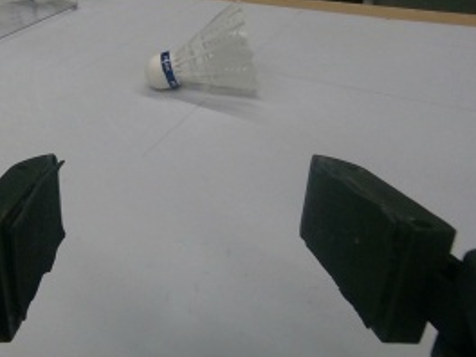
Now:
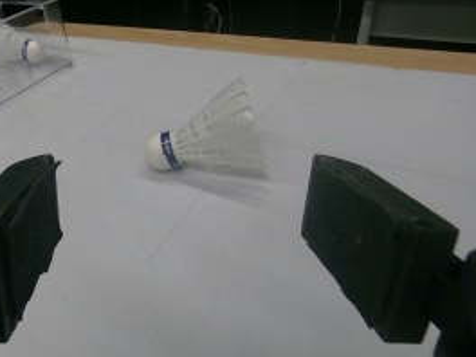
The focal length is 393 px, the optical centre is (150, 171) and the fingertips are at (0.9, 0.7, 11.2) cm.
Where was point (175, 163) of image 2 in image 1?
[173, 80]
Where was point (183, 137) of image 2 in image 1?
[181, 56]
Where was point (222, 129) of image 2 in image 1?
[218, 46]
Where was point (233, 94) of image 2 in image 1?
[231, 12]
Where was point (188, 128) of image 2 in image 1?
[187, 48]
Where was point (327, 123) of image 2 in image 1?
[319, 59]
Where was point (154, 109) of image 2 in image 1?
[155, 44]
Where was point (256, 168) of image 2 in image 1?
[249, 88]
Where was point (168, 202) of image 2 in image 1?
[165, 113]
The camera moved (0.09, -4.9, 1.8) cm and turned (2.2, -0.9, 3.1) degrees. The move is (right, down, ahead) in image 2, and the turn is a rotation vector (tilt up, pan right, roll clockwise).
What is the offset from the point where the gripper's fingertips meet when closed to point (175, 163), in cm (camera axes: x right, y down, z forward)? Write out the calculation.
Same point in image 1: (173, 80)
Lens distortion: small
With the camera's turn undone = (173, 80) rotated by (-2.2, 0.9, -3.1) degrees = (174, 94)
Disparity in y = 94 - 163 = -69 px
Pixels from centre = 94 - 171 = -77 px
Depth = (focal length * move down - pixels from centre * move ahead) / disparity = (393 * (-4.9) - (-77) * 1.8) / (-69) = (-1925.7 - (-138.6)) / (-69) = -1787.1 / (-69) = 25.9 cm
Right of the camera = (x - centre x) * depth / focal length = (175 - 150) * 25.9 / 393 = 1.6 cm
Down from the camera = (y - centre y) * depth / focal length = (163 - 171) * 25.9 / 393 = -0.5 cm
Offset = (right, down, depth) - fingertips = (1.6, -0.5, 25.9) - (0.9, 0.7, 11.2) = (0.7, -1.2, 14.7) cm
Between the fingers? no
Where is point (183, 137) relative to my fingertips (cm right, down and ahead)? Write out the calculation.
Same point in image 1: (181, 56)
Lens distortion: small
With the camera's turn undone = (181, 56) rotated by (-2.2, 0.9, -3.1) degrees = (181, 70)
Disparity in y = 70 - 137 = -67 px
Pixels from centre = 70 - 171 = -101 px
Depth = (focal length * move down - pixels from centre * move ahead) / disparity = (393 * (-4.9) - (-101) * 1.8) / (-67) = (-1925.7 - (-181.8)) / (-67) = -1743.9 / (-67) = 26.0 cm
Right of the camera = (x - centre x) * depth / focal length = (183 - 150) * 26.0 / 393 = 2.2 cm
Down from the camera = (y - centre y) * depth / focal length = (137 - 171) * 26.0 / 393 = -2.2 cm
Offset = (right, down, depth) - fingertips = (2.2, -2.2, 26.0) - (0.9, 0.7, 11.2) = (1.3, -2.9, 14.8) cm
Between the fingers? no
